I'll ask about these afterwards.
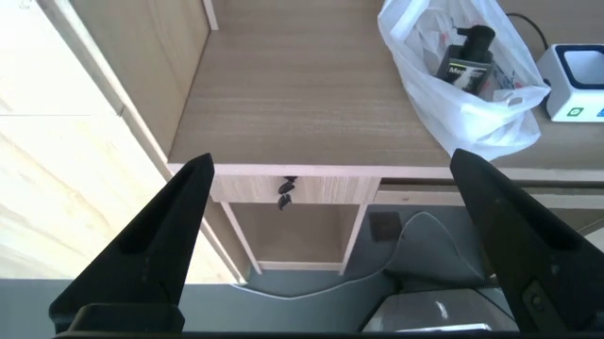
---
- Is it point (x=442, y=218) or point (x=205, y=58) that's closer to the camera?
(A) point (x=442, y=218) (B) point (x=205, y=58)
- (B)
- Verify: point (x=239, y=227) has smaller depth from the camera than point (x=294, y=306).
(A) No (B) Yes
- (B)
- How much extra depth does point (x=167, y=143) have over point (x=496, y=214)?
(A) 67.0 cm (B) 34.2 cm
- (B)
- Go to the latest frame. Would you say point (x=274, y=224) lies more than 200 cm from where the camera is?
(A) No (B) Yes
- (A)
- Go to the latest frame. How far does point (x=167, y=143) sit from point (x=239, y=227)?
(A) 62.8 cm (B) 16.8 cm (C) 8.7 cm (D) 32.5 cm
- (D)
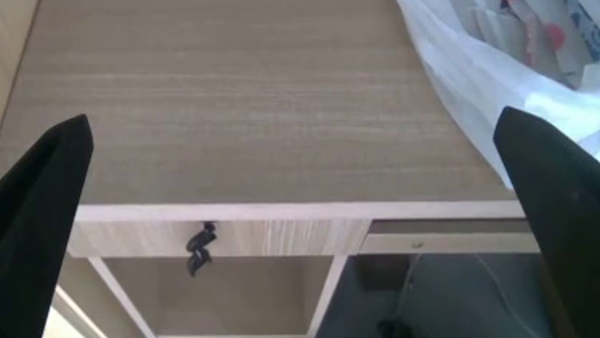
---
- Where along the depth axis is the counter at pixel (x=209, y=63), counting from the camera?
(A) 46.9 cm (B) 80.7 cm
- (A)
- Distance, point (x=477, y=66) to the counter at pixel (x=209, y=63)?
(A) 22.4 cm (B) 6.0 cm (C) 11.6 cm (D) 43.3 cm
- (A)
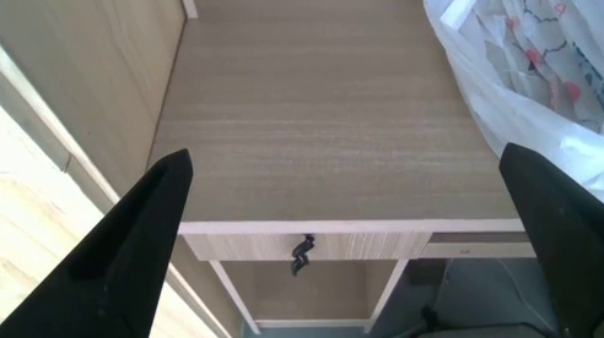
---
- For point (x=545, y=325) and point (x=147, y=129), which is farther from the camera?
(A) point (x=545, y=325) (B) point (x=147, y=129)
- (A)
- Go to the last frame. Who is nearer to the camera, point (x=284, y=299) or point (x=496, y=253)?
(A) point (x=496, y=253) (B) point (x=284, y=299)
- (A)
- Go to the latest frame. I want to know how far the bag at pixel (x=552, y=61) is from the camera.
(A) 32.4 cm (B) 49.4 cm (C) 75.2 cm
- (B)
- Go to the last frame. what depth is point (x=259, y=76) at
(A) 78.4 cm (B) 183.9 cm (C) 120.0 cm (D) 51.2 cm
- (D)
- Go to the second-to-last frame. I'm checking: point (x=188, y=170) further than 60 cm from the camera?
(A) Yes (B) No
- (B)
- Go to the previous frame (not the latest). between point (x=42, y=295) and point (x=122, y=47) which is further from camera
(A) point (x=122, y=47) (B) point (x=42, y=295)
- (A)
